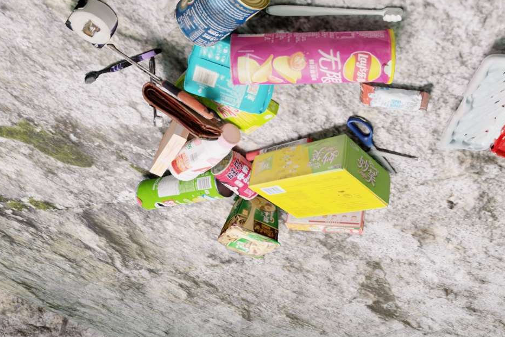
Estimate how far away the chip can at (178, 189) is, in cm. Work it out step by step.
Edge pixels: (136, 200), (226, 187)
True size parallel to the image plane ≈ 19.4 cm
Size in pixels = √((226 − 136)² + (200 − 187)²) = 91 px
Focal length ≈ 500 px
Depth = focal length × true size ÷ size in pixels = 500 × 19.4 ÷ 91 = 106.6 cm
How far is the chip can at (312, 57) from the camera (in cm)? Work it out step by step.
Edge pixels: (229, 57), (395, 56)
True size parallel to the image plane ≈ 21.9 cm
Size in pixels = √((395 − 229)² + (57 − 56)²) = 166 px
Depth = focal length × true size ÷ size in pixels = 500 × 21.9 ÷ 166 = 66.0 cm
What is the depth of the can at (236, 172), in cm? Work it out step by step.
Edge pixels: (218, 163), (257, 194)
True size parallel to the image plane ≈ 9.8 cm
Size in pixels = √((257 − 218)² + (194 − 163)²) = 50 px
Depth = focal length × true size ÷ size in pixels = 500 × 9.8 ÷ 50 = 98.0 cm
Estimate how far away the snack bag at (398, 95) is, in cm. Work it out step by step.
Edge pixels: (360, 93), (428, 102)
True size parallel to the image plane ≈ 10.3 cm
Size in pixels = √((428 − 360)² + (102 − 93)²) = 69 px
Depth = focal length × true size ÷ size in pixels = 500 × 10.3 ÷ 69 = 74.6 cm
